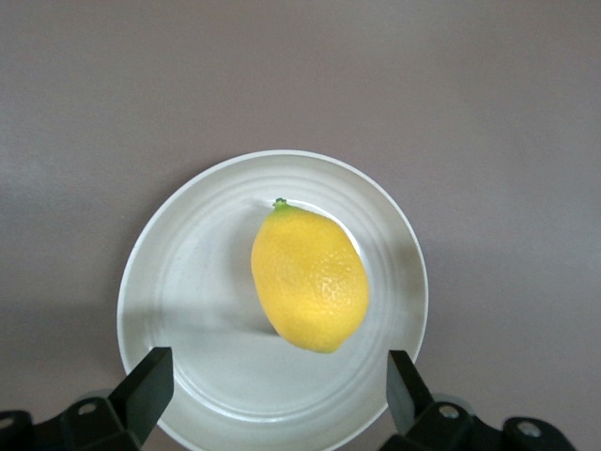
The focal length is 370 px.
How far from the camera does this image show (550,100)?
0.311 meters

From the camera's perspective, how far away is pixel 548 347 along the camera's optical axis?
12.64 inches

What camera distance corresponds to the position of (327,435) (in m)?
0.240

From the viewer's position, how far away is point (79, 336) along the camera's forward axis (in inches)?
8.34

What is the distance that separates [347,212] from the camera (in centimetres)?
24.6

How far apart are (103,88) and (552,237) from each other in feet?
1.193

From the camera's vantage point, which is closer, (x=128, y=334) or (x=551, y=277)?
(x=128, y=334)

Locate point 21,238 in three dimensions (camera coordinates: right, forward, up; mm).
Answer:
(-158, 202, -5)

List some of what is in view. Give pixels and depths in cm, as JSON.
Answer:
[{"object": "lemon", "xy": [310, 279], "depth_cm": 18.3}]

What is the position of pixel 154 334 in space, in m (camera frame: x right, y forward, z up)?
(-0.087, 0.211, -0.061)

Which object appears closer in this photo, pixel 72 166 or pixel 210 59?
pixel 72 166

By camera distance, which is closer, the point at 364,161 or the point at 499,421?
the point at 364,161

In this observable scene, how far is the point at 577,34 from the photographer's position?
317 mm

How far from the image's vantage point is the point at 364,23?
25.8cm

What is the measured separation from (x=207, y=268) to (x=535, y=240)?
27.5 cm

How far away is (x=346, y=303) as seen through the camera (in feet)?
0.612

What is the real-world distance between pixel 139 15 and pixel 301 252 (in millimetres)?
172

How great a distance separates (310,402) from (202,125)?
0.641ft
